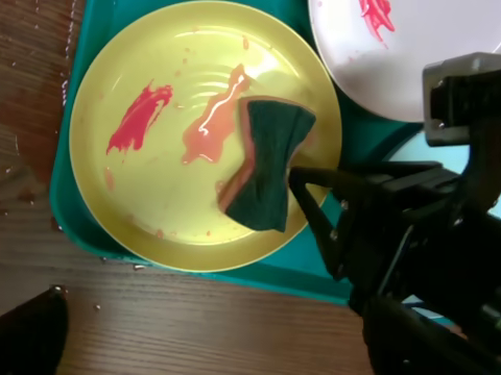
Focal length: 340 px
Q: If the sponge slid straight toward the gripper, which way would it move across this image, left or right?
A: left
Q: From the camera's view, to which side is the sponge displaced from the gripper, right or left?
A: right
